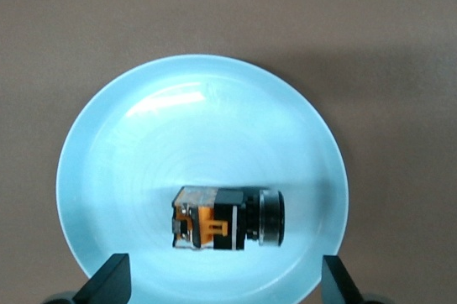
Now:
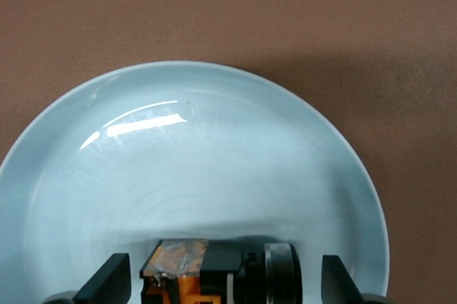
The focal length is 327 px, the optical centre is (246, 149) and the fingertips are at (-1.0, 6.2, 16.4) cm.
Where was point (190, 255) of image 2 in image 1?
[205, 196]
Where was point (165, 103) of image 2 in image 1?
[191, 84]
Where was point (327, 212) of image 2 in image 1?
[306, 170]
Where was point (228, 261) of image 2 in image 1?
[233, 198]
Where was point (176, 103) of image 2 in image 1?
[199, 85]
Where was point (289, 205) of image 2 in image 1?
[279, 164]
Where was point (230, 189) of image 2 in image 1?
[236, 150]
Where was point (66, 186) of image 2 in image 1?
[114, 143]
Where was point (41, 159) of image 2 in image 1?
[98, 122]
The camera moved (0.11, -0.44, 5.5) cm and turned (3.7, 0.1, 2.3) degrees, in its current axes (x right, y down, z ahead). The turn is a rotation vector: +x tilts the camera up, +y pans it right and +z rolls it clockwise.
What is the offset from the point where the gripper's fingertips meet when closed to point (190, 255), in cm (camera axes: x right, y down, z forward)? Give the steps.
Match in image 1: (205, 196)
Lens distortion: small
Corrected for the turn = (205, 196) rotated by (-3.7, -0.1, -2.3) degrees = (206, 219)
Shift in y = 219 - 255 = -36 px
Pixels from centre = 219 - 149 = 70 px
Depth = (focal length * move down - pixels from centre * move ahead) / shift = (327 * (-0.44) - 70 * 5.5) / (-36) = (-143.88 - 385) / (-36) = -528.88 / (-36) = 14.7 cm
Right of the camera = (x - centre x) * depth / focal length = (190 - 246) * 14.7 / 327 = -2.5 cm
Down from the camera = (y - centre y) * depth / focal length = (255 - 149) * 14.7 / 327 = 4.8 cm
From the fingertips = (right, down, depth) - fingertips = (-2.5, 4.8, 14.7) - (-1.0, 6.2, 16.4) = (-1.5, -1.4, -1.7) cm
Would closing now pinch that exact spot? maybe
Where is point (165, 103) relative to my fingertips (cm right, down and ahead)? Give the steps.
Match in image 1: (191, 84)
Lens distortion: small
Corrected for the turn = (191, 84) rotated by (-3.7, -0.1, -2.3) degrees = (189, 108)
Shift in x = 189 - 165 = 24 px
Pixels from centre = 189 - 246 = -57 px
Depth = (focal length * move right - pixels from centre * move ahead) / shift = (327 * 0.11 - (-57) * 5.5) / 24 = (35.97 - (-313.5)) / 24 = 349.47 / 24 = 14.6 cm
Right of the camera = (x - centre x) * depth / focal length = (165 - 246) * 14.6 / 327 = -3.6 cm
Down from the camera = (y - centre y) * depth / focal length = (103 - 149) * 14.6 / 327 = -2.1 cm
From the fingertips = (right, down, depth) - fingertips = (-3.6, -2.1, 14.6) - (-1.0, 6.2, 16.4) = (-2.6, -8.3, -1.8) cm
Would closing now pinch that exact spot? no
